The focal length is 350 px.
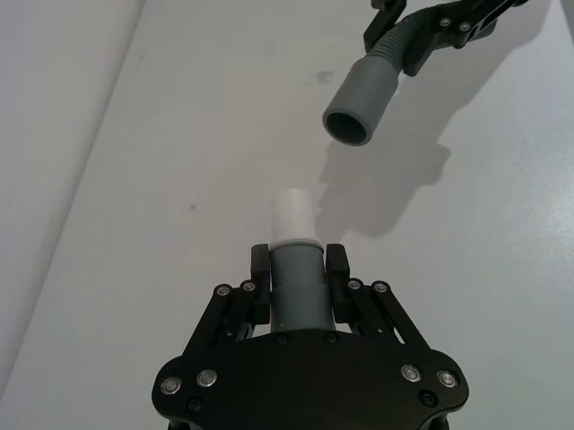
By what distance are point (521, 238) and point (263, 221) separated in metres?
0.173

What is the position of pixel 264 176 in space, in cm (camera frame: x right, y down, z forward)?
(-1.8, -3.3, 29.2)

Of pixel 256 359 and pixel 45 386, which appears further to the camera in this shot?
pixel 45 386

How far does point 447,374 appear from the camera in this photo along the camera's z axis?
0.322 ft

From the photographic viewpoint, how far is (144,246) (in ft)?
0.925

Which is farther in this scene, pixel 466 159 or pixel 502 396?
pixel 466 159

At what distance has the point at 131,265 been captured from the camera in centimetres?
27.6

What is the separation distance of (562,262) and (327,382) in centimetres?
19.2

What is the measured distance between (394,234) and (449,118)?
11.4 centimetres

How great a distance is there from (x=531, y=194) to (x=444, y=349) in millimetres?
124

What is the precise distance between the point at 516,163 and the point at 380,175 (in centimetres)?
9.4

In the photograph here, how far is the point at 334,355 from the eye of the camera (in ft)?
0.338

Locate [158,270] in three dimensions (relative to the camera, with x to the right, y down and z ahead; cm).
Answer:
(-9.7, 4.1, 26.7)

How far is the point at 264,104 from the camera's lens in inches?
13.22

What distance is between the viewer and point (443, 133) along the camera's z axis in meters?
0.274

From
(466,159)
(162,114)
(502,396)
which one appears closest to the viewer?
(502,396)

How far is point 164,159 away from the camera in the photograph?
0.331 metres

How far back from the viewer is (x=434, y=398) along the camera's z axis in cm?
9.2

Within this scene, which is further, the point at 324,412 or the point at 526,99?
the point at 526,99

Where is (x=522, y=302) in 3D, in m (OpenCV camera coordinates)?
(0.137, 0.050, 0.202)

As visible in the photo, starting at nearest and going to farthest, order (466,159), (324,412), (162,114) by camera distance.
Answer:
(324,412) < (466,159) < (162,114)

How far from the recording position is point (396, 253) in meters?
0.233

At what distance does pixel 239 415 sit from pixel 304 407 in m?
0.017
